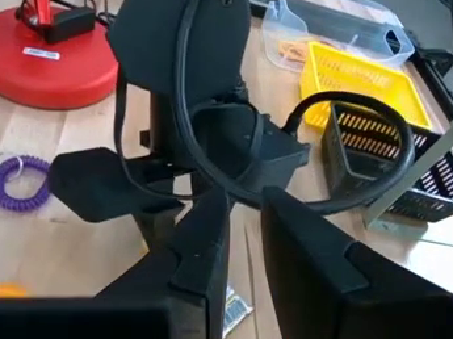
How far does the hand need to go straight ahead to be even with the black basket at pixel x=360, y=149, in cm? 38.5 centimetres
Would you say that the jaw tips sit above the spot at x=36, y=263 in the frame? yes
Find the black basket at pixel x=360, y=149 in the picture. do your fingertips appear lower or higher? lower
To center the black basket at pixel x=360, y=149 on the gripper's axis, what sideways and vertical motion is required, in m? right by 0.168 metres and down by 0.141 metres
